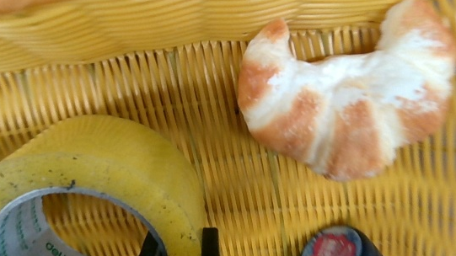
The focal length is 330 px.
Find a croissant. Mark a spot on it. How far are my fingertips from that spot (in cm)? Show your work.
Where the fingertips would meet: at (183, 244), depth: about 16.4 cm
Croissant: at (346, 107), depth: about 14.5 cm
Ahead = object depth - fingertip depth = 14.5 - 16.4 = -1.9 cm
Right of the fingertips: about 7.4 cm
Down from the fingertips: about -6.8 cm
Distance = sqrt(ahead^2 + right^2 + down^2) = sqrt((-1.9)^2 + 7.4^2 + (-6.8)^2) = 10.2 cm
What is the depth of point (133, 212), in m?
0.136
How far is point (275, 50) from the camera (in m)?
0.150
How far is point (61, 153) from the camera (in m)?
0.128
